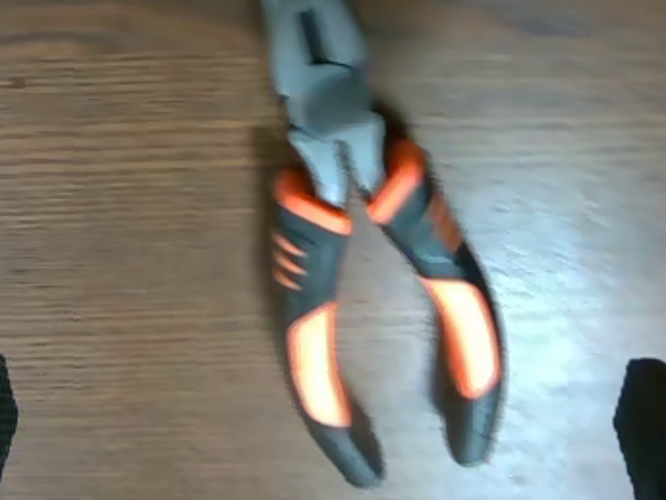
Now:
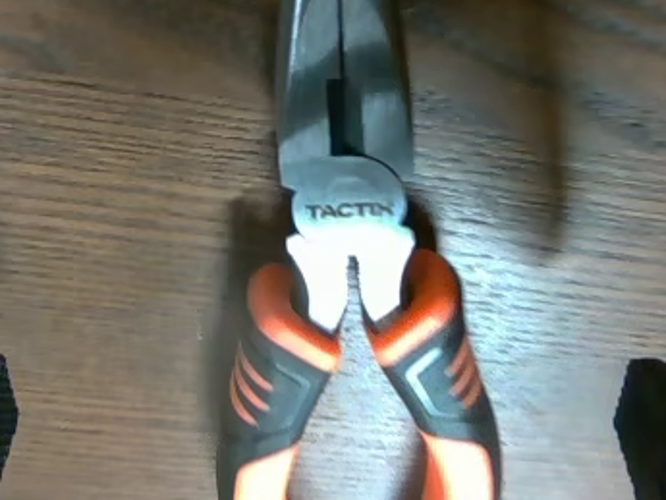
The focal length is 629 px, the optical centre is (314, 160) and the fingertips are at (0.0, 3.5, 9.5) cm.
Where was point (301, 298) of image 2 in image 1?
[311, 181]
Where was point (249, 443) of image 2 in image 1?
[296, 304]
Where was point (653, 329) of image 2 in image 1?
[596, 185]
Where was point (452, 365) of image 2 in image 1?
[431, 215]
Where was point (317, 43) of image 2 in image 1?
out of view
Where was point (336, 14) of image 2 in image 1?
out of view
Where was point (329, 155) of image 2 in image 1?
[308, 66]
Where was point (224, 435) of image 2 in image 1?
[277, 308]
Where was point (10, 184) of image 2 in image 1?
[98, 141]
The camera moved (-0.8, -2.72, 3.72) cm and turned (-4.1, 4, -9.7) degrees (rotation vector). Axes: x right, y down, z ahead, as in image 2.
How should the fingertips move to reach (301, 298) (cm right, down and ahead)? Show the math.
Same point in image 1: (311, 181)
Lens distortion: small
Corrected for the turn = (311, 181) rotated by (4.1, -4, 9.7) degrees = (267, 132)
Parallax in y = 132 − 298 = -166 px
Pixels from centre = 132 − 160 = -28 px
Depth = (focal length × move down − pixels from centre × move ahead) / parallax = (629 × (-2.72) − (-28) × 3.72) / (-166) = (-1710.88 − (-104.16)) / (-166) = -1606.72 / (-166) = 9.7 cm
Right of the camera = (x − centre x) × depth / focal length = (301 − 314) × 9.7 / 629 = -0.2 cm
Down from the camera = (y − centre y) × depth / focal length = (298 − 160) × 9.7 / 629 = 2.1 cm
From the fingertips = (right, down, depth) − fingertips = (-0.2, 2.1, 9.7) − (0.0, 3.5, 9.5) = (-0.2, -1.4, 0.2) cm
Between the fingers? maybe
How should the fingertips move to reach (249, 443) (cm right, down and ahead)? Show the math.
Same point in image 1: (296, 304)
Lens distortion: small
Corrected for the turn = (296, 304) rotated by (4.1, -4, 9.7) degrees = (233, 249)
Parallax in y = 249 − 443 = -194 px
Pixels from centre = 249 − 160 = 89 px
Depth = (focal length × move down − pixels from centre × move ahead) / parallax = (629 × (-2.72) − 89 × 3.72) / (-194) = (-1710.88 − 331.08) / (-194) = -2041.96 / (-194) = 10.5 cm
Right of the camera = (x − centre x) × depth / focal length = (249 − 314) × 10.5 / 629 = -1.1 cm
Down from the camera = (y − centre y) × depth / focal length = (443 − 160) × 10.5 / 629 = 4.7 cm
From the fingertips = (right, down, depth) − fingertips = (-1.1, 4.7, 10.5) − (0.0, 3.5, 9.5) = (-1.1, 1.2, 1.0) cm
Between the fingers? maybe
